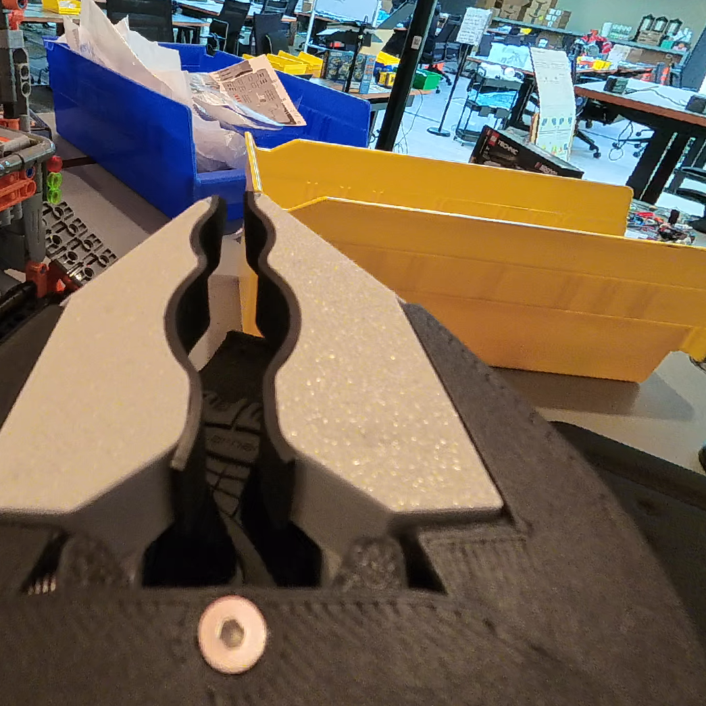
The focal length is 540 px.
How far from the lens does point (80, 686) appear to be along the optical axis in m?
0.048

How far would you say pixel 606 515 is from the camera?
0.245 feet

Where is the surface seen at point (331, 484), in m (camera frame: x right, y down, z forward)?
(-0.003, 0.015, 0.071)

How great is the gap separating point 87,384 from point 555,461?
2.50 inches

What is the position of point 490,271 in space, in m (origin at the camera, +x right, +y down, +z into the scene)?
(0.072, -0.049, 0.319)

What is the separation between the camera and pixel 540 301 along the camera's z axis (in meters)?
0.343

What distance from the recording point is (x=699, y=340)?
387 millimetres

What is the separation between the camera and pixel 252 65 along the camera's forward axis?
0.565 metres

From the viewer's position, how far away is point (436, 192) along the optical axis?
1.266ft

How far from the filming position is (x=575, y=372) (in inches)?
15.47

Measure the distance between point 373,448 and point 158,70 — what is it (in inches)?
17.75

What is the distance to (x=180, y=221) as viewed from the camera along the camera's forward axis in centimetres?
11.0

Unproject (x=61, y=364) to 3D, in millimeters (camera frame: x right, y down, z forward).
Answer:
(-44, 2, 77)

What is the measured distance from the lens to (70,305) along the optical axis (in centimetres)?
8.6
